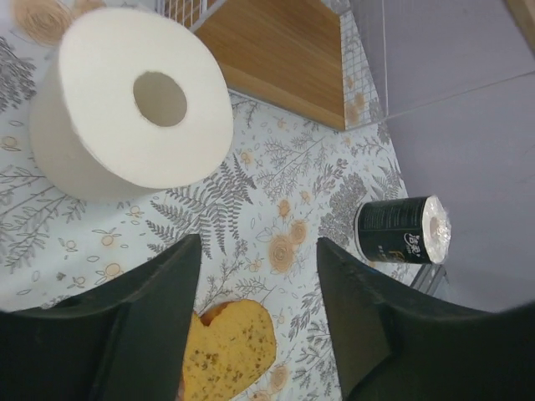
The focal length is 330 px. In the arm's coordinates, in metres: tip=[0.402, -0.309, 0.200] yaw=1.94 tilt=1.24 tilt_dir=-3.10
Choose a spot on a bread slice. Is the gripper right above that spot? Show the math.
Bread slice: at (231, 350)
Where the gripper would land: (121, 257)
Error right in the picture ~ 0.101 m
Error up in the picture ~ -0.080 m
Picture right, in the arm's axes = (cos(yaw), sin(yaw)) = (cos(1.94), sin(1.94)) = (-0.361, 0.933)
Picture up, in the arm's axes = (-sin(yaw), cos(yaw)) = (-0.933, -0.361)
Move = error right * picture right + error up * picture up = 0.101 * (-0.361, 0.933) + (-0.080) * (-0.933, -0.361) = (0.038, 0.123) m
Goal = tip + move = (0.402, -0.309) + (0.038, 0.123) = (0.440, -0.186) m
Distance to move = sqrt(0.038**2 + 0.123**2) = 0.129 m
Lined up (within 0.02 m)? 0.129 >= 0.02, so no
